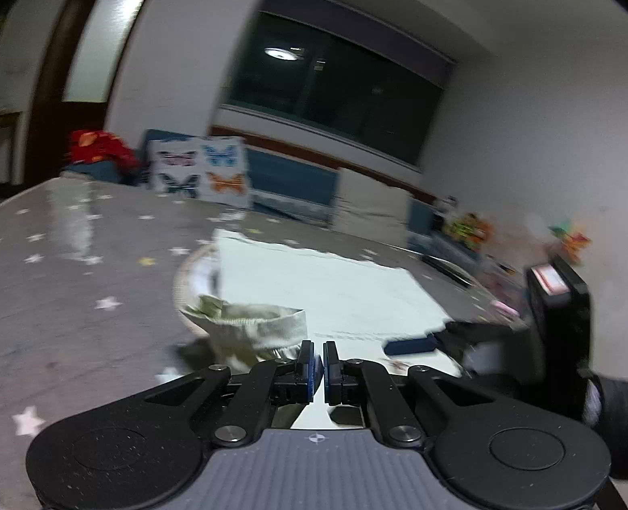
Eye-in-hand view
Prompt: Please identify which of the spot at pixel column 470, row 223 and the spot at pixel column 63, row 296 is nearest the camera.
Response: The spot at pixel column 63, row 296

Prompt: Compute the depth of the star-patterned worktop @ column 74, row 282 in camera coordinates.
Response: 0.9 ft

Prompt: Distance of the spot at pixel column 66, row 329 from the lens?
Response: 0.7 ft

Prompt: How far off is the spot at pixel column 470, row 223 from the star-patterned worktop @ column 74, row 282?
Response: 7.9 ft

